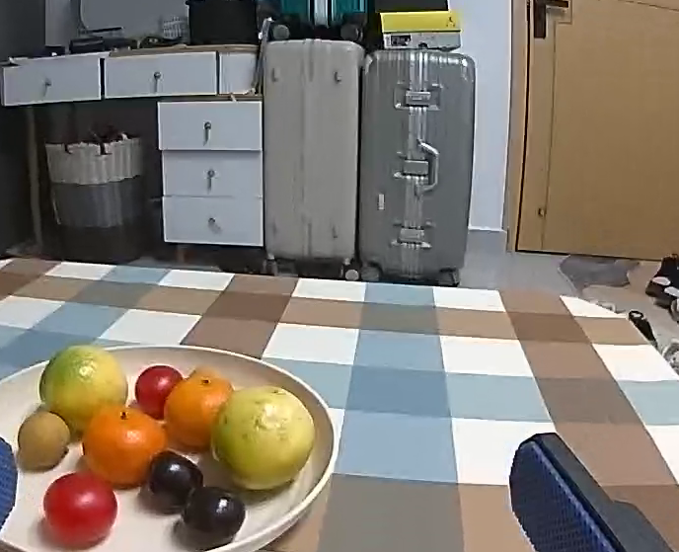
Pixel [661, 64] sits deeper in the scene than pixel [471, 149], by 0.35 meters.
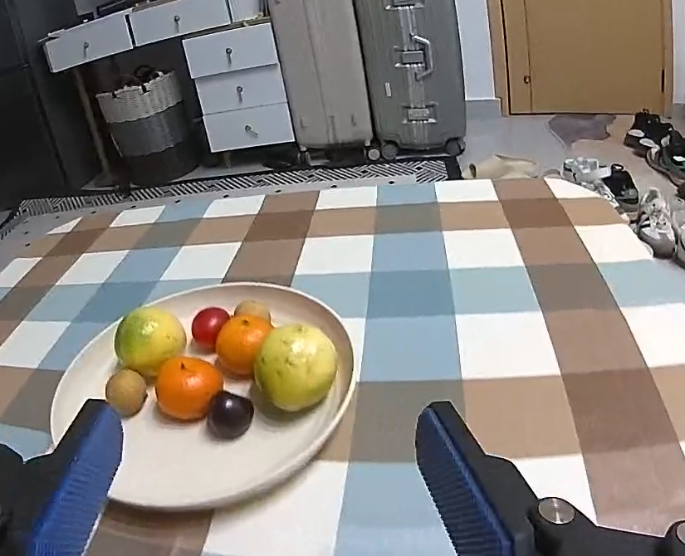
Pixel [314, 68] sits deeper in the scene than pixel [187, 534], by 1.58 meters.
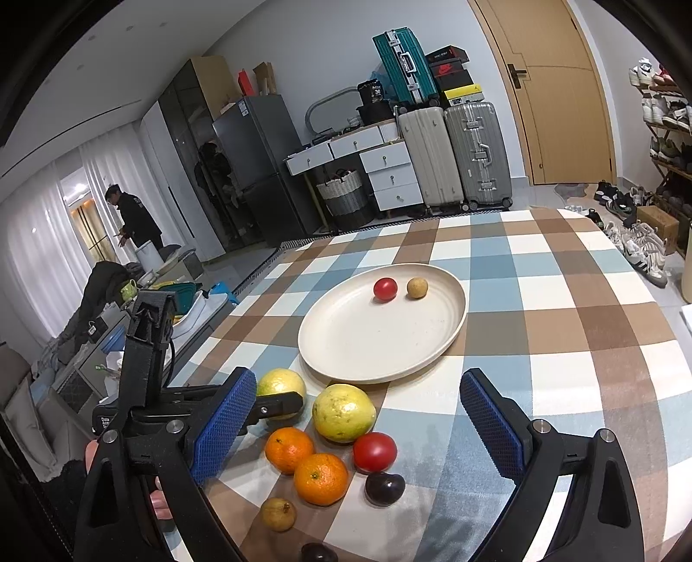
Pixel [494, 275] sits deeper in the scene than pixel [154, 339], by 0.18 meters.
